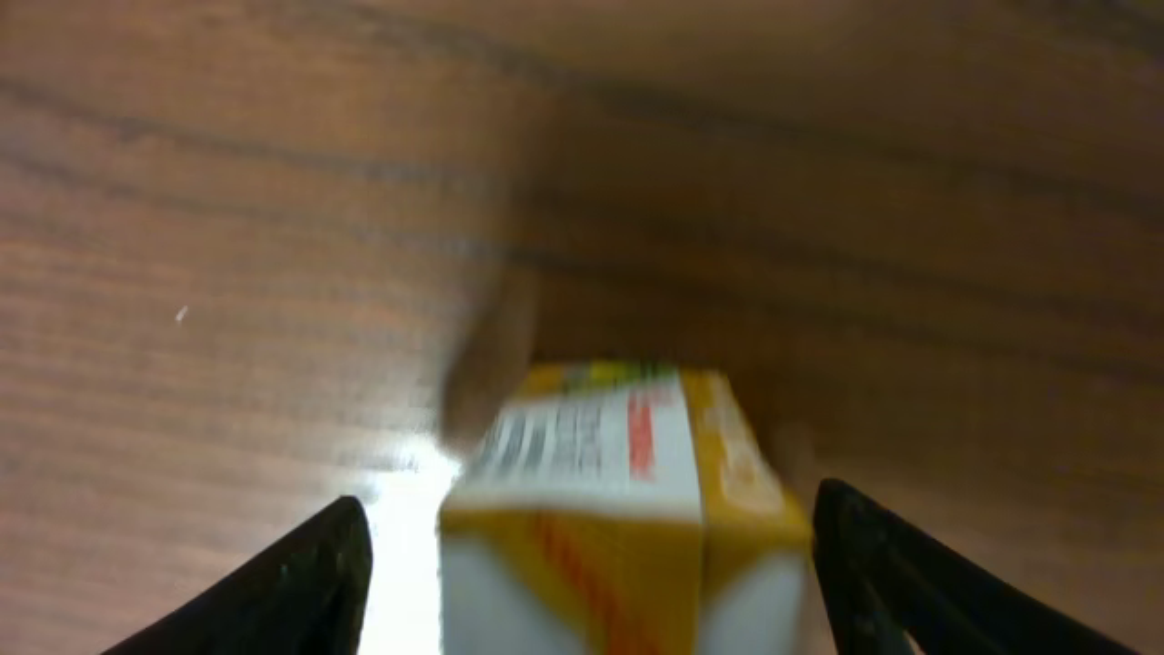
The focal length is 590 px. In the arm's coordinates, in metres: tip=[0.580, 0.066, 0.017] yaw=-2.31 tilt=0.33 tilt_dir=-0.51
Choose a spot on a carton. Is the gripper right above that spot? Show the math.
Carton: at (628, 537)
Where the gripper would land: (584, 493)
Error right in the picture ≈ 0.009 m
Error up in the picture ≈ 0.017 m (measured in the arm's xy plane; from this camera angle, the point appears below the landing spot)
Picture right, in the arm's axes = (cos(yaw), sin(yaw)) = (cos(-2.31), sin(-2.31)) = (-0.674, -0.739)
Picture up, in the arm's axes = (-sin(yaw), cos(yaw)) = (0.739, -0.674)
Move = error right × picture right + error up × picture up = 0.009 × (-0.674, -0.739) + 0.017 × (0.739, -0.674) = (0.006, -0.018) m
New position = tip + move = (0.580, 0.066) + (0.006, -0.018) = (0.586, 0.048) m
Distance to move = √(0.006² + (-0.018)²) = 0.019 m
Lined up (within 0.02 m)? 0.019 < 0.02, so yes
